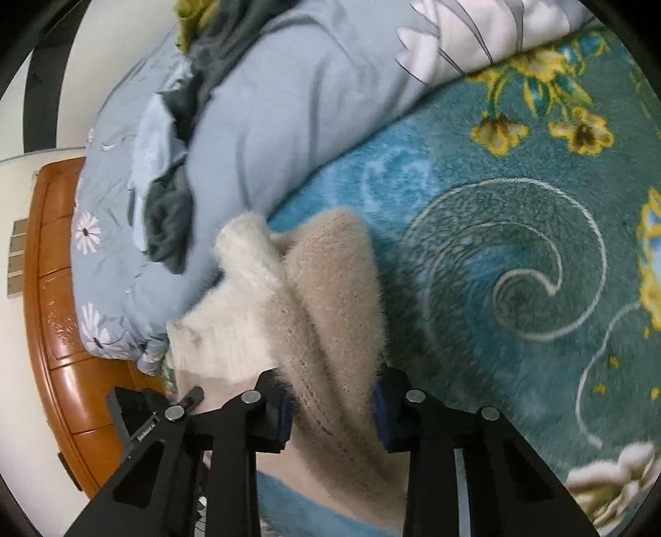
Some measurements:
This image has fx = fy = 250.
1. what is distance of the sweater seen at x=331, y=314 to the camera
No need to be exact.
The sweater seen at x=331, y=314 sits about 10 cm away.
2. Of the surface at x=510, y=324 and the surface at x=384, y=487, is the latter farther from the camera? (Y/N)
N
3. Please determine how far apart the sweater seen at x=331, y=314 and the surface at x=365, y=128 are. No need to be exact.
The distance is about 11 cm.
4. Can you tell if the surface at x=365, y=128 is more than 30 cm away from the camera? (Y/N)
N
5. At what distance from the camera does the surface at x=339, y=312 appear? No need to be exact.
The depth is 10 cm.
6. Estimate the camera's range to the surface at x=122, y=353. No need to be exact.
Looks like 57 cm.
